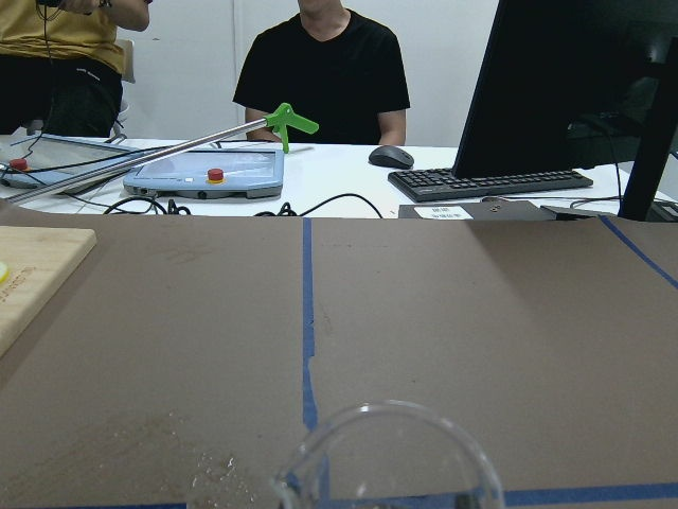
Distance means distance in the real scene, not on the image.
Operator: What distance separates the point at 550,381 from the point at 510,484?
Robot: A string stretched from the point at 550,381 to the point at 510,484 would measure 11.2 cm.
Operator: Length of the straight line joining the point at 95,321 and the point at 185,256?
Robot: Taking depth into account, the point at 95,321 and the point at 185,256 are 12.9 cm apart.
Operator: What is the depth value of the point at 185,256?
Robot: The distance from the camera to the point at 185,256 is 52.8 cm.
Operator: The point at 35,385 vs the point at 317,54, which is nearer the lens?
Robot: Of the point at 35,385 and the point at 317,54, the one in front from the camera's view is the point at 35,385.
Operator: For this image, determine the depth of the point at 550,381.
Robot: The point at 550,381 sits 38.7 cm from the camera.
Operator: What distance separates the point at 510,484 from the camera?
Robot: Looking through the camera, the point at 510,484 is about 30.2 cm away.
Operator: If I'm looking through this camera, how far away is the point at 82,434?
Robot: The camera is separated from the point at 82,434 by 31.8 cm.
